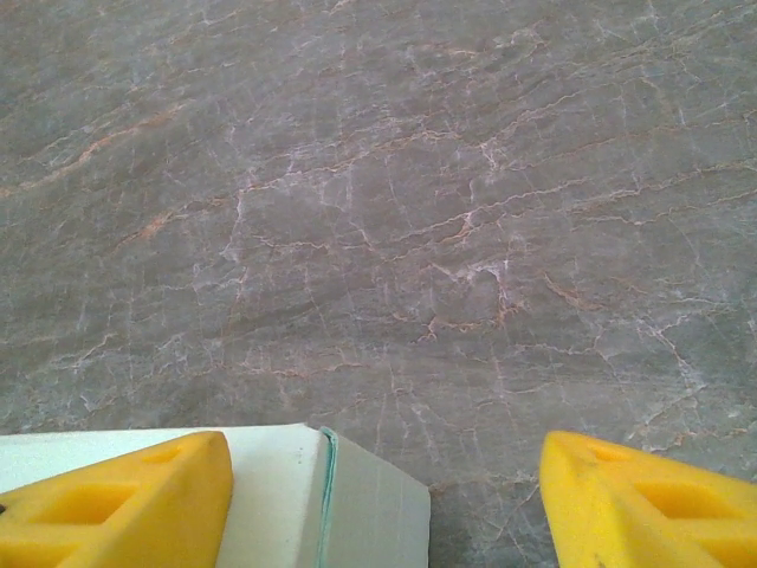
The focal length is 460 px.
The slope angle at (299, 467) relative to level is 10 degrees.
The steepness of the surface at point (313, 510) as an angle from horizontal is 83 degrees.
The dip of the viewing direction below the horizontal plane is 60 degrees.
